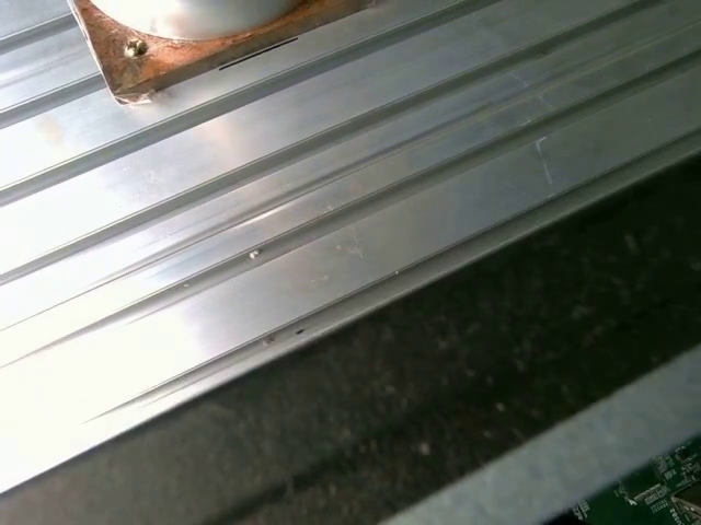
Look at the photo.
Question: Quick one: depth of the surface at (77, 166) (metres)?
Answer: About 0.199 m from the camera.

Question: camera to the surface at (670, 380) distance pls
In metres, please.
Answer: That's 0.052 m.

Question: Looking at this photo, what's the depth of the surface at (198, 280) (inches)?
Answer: The camera is 8.1 in from the surface at (198, 280).

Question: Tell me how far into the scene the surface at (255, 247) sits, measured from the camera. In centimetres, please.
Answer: 20.0 cm, roughly.

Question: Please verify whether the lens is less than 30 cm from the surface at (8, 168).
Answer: yep

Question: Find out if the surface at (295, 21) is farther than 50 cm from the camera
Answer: nope

